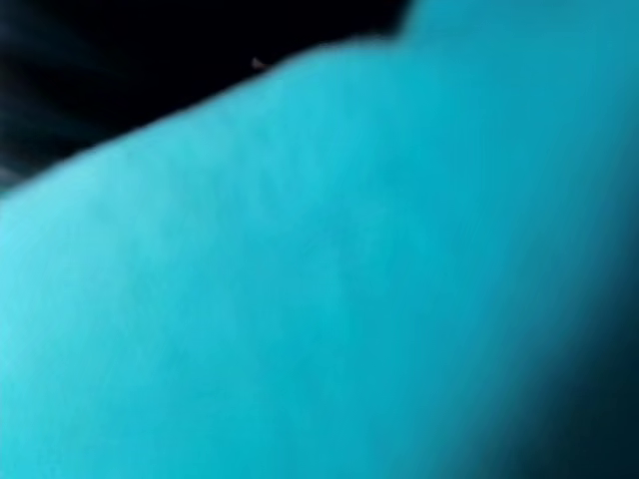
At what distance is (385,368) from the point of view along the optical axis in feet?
0.114

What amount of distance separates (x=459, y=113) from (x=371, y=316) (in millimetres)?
29

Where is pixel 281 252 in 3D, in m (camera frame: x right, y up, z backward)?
(-0.003, 0.000, -0.039)

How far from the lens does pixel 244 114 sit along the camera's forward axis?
4.5 centimetres

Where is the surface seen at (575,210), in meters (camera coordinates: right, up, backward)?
(0.031, 0.005, -0.036)

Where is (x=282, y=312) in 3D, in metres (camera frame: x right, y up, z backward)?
(-0.003, -0.007, -0.037)

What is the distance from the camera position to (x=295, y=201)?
41mm

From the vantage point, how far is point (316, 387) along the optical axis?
0.035 metres

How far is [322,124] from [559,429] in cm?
5.5

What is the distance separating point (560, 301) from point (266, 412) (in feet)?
0.112

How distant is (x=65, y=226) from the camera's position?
5.4 cm

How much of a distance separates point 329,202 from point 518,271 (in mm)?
23

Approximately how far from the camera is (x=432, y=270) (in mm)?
37

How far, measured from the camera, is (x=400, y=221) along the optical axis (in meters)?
0.038

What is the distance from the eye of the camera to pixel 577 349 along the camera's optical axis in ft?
0.110

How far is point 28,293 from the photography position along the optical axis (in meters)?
0.058

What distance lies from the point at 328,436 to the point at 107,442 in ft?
0.115
